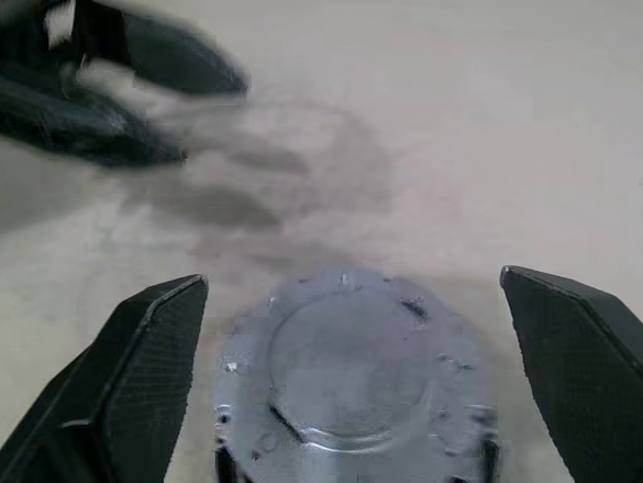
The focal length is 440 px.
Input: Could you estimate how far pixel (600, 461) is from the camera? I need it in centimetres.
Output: 6.7 centimetres
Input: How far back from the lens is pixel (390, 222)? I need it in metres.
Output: 0.245 metres
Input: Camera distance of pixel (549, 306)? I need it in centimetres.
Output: 8.4 centimetres
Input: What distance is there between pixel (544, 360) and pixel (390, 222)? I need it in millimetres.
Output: 165 millimetres
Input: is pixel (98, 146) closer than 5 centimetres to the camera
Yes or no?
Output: no
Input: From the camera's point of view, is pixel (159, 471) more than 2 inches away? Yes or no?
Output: yes
